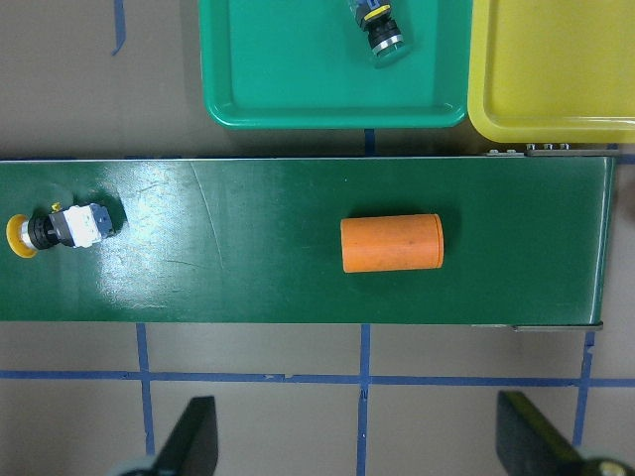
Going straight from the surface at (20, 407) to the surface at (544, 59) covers 67.8 centimetres.
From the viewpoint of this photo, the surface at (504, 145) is 45.4 centimetres away.
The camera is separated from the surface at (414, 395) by 50.9 centimetres.
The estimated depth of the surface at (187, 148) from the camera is 46.8 centimetres.
